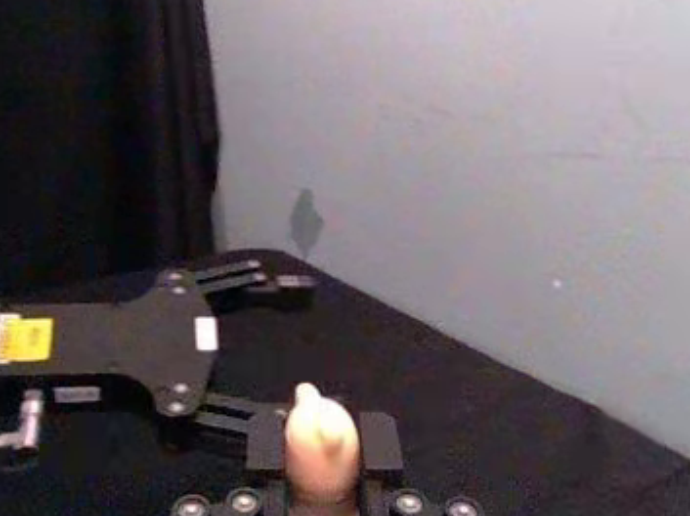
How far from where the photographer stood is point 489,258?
605 mm

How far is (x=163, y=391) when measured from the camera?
31.5cm

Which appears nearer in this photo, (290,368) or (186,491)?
(186,491)

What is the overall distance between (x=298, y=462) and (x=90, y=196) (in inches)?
33.80

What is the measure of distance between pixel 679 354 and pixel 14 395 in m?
0.378

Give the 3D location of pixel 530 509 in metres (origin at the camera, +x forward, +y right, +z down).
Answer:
(0.442, 0.101, 0.137)

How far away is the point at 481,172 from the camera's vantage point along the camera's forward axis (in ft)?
1.941

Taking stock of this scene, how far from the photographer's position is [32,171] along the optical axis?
0.891 m

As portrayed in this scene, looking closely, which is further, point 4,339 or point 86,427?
point 86,427

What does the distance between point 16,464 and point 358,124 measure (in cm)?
47.0

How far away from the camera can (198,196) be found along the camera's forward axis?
98.9 centimetres

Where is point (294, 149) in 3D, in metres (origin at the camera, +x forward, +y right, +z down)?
(0.819, -0.055, -0.117)

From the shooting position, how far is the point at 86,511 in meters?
0.445

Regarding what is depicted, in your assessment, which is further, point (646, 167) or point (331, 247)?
point (331, 247)

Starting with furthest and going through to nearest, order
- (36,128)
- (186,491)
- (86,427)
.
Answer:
(36,128) → (86,427) → (186,491)

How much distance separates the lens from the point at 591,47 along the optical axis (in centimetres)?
48.3

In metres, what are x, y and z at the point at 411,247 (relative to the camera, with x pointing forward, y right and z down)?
(0.687, 0.057, -0.011)

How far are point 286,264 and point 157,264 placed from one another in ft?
0.741

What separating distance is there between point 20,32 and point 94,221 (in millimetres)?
248

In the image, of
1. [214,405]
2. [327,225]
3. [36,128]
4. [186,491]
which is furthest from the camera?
[36,128]

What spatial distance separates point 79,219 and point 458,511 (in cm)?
88.2

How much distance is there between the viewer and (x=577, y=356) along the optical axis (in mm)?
554

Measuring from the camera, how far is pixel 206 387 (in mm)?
321
